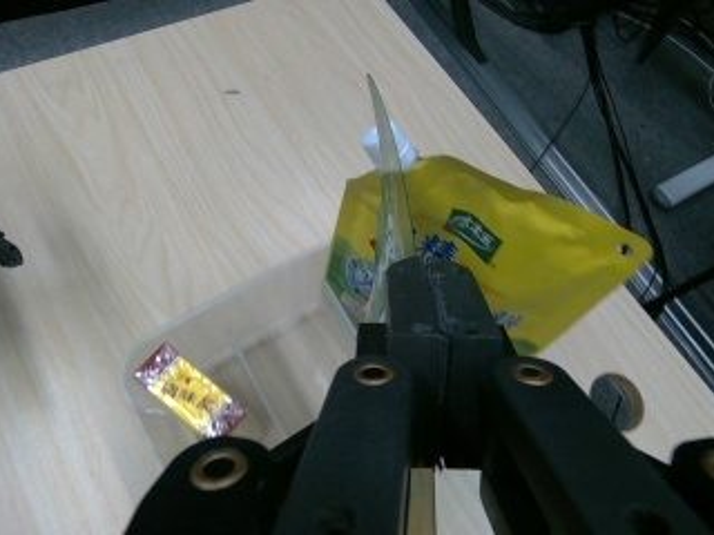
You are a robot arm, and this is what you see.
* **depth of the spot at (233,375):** 14.8 inches
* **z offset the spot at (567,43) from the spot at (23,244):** 42.7 inches
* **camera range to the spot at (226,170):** 17.7 inches
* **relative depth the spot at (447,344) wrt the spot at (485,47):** -53.6 inches
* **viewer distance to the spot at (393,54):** 21.0 inches
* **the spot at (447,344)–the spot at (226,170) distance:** 16.0 inches
